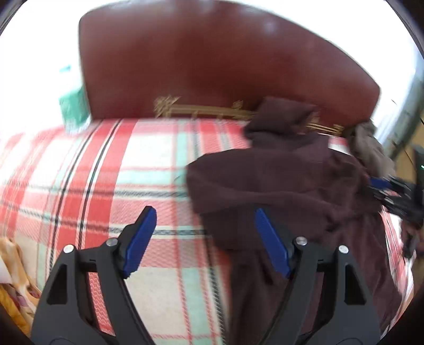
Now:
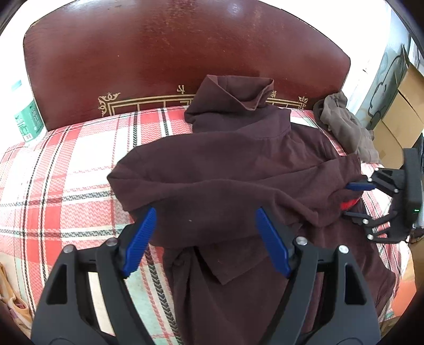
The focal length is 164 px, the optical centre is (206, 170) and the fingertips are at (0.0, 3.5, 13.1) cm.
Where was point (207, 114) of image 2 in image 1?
[263, 132]
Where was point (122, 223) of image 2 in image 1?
[184, 225]
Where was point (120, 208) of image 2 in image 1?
[184, 210]
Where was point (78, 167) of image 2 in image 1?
[134, 164]
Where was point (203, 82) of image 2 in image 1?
[263, 102]
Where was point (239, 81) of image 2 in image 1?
[289, 105]
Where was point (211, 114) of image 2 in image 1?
[266, 133]
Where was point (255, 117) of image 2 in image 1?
[301, 140]
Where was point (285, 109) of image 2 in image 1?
[325, 136]
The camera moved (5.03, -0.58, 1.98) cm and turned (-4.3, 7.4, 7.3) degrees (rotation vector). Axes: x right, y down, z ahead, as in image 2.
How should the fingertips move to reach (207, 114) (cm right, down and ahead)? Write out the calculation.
In image 1: (263, 132)
Lens distortion: too large to triangulate
Estimated depth ≈ 24.8 cm
Right of the camera ≈ 0.2 cm
Down from the camera ≈ -8.9 cm
From the fingertips = (right, down, depth) - fingertips = (0.2, -8.9, 24.8) - (0.0, 3.5, 13.1) = (0.2, -12.4, 11.7) cm
Is that point where the fingertips would close? no
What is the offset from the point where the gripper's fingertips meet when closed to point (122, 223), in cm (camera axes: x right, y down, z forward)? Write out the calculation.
In image 1: (184, 225)
Lens distortion: too large to triangulate
Estimated depth ≈ 14.9 cm
Right of the camera ≈ -8.8 cm
Down from the camera ≈ 5.5 cm
From the fingertips = (right, down, depth) - fingertips = (-8.8, 5.5, 14.9) - (0.0, 3.5, 13.1) = (-8.8, 2.0, 1.8) cm
Is that point where the fingertips would close? no
